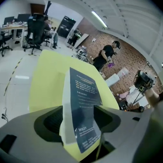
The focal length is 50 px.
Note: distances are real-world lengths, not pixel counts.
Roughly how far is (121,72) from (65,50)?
300.8 centimetres

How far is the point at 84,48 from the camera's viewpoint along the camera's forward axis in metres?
3.510

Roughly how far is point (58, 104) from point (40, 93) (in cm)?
6.9

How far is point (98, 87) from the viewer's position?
14.70 inches

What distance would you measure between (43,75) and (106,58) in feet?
5.130

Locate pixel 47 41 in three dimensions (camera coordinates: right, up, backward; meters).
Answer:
(-1.671, 2.026, -1.665)

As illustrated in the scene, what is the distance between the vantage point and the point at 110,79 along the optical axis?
210.8 centimetres

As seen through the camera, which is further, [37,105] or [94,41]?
[94,41]

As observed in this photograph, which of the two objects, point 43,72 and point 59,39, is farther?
point 59,39

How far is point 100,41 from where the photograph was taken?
263.1 centimetres

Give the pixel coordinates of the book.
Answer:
(85, 92)

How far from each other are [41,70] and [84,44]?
15.955 feet

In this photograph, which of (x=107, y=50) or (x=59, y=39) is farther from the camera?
(x=59, y=39)

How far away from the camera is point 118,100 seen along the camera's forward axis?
1.940m

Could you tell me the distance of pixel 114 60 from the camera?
2165 millimetres

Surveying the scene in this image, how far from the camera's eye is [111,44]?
2.179 metres

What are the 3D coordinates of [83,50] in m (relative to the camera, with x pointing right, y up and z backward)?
(0.181, 2.319, -3.335)

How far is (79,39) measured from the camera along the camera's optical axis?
3.746 meters
